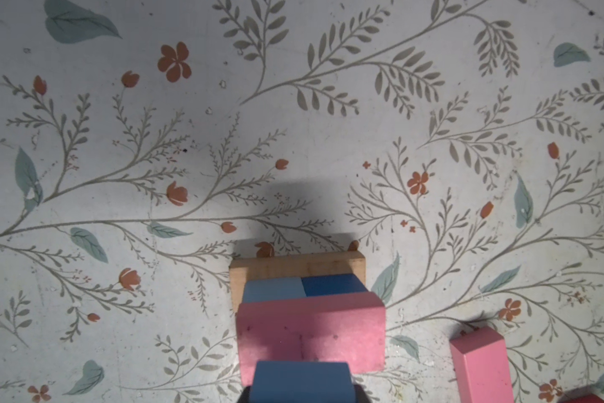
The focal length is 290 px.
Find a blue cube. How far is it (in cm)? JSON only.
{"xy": [333, 284], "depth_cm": 14.4}
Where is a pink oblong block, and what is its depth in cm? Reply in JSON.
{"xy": [321, 328], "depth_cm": 11.3}
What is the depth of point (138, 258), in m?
0.159
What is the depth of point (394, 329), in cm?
18.6
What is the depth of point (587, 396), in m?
0.214
